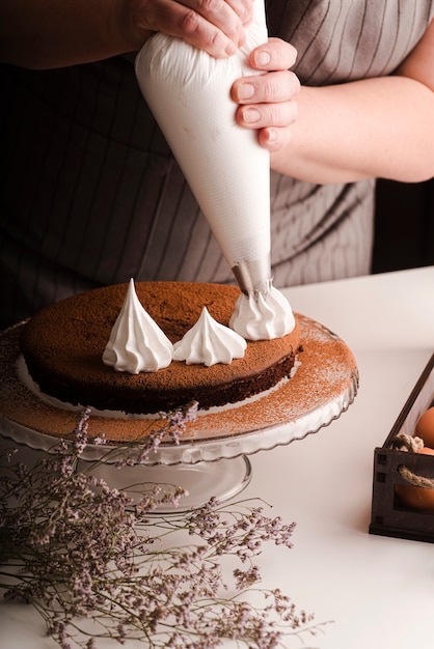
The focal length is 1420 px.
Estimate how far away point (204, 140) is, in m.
1.081
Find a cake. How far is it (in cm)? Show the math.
Pixel: (161, 390)
Endpoints: (20, 346), (296, 355)
Apparent span = √((296 - 20)² + (355 - 346)²) = 276 px
Actual span ≈ 22.1 cm
Depth = focal length × actual span / apparent span = 1420 × 22.1 / 276 = 113.7 cm
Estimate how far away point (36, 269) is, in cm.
153.5
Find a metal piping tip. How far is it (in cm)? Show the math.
Pixel: (253, 276)
Endpoints: (236, 279), (270, 272)
Apparent span = √((270 - 236)² + (279 - 272)²) = 35 px
Actual span ≈ 2.9 cm
Depth = focal length × actual span / apparent span = 1420 × 2.9 / 35 = 117.7 cm
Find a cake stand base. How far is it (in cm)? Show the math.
Pixel: (179, 476)
Endpoints: (77, 470), (249, 480)
Apparent span = √((249 - 77)² + (480 - 470)²) = 172 px
Actual span ≈ 13.8 cm
Depth = focal length × actual span / apparent span = 1420 × 13.8 / 172 = 113.9 cm
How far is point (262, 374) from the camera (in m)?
1.120
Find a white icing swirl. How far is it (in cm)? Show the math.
Pixel: (137, 340)
Endpoints: (130, 280), (143, 371)
Apparent span = √((143 - 130)² + (371 - 280)²) = 92 px
Actual span ≈ 7.2 cm
Depth = focal length × actual span / apparent span = 1420 × 7.2 / 92 = 111.1 cm
